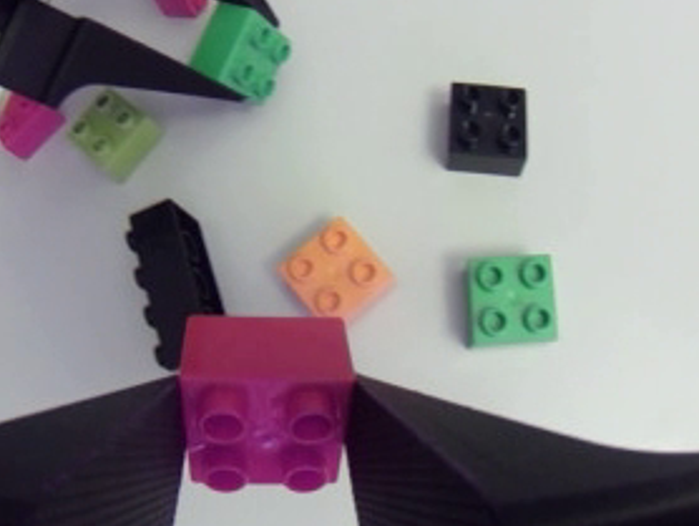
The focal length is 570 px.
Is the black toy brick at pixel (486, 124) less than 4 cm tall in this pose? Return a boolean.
True
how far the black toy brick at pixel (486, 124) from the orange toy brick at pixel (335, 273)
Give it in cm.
8.2
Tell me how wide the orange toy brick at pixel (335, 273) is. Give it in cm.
3.2
